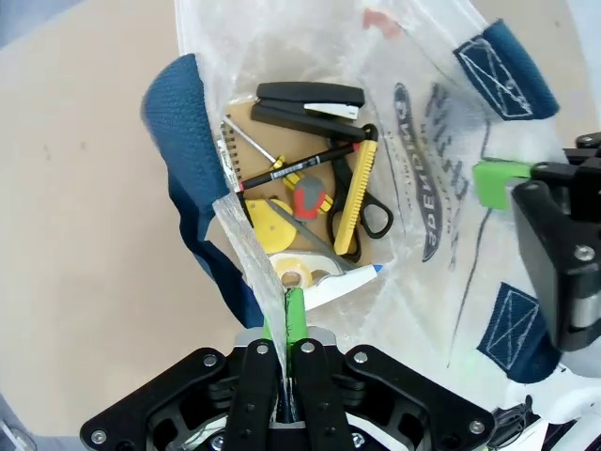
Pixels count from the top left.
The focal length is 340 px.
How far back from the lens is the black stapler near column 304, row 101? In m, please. Approximately 0.352 m
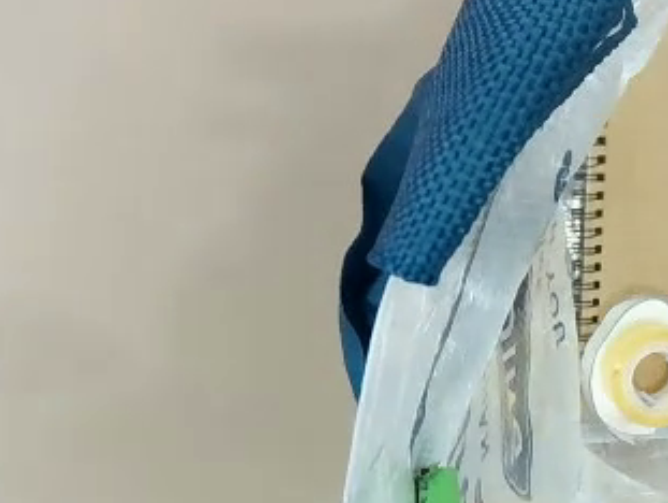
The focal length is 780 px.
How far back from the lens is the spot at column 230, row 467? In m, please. Approximately 0.402 m
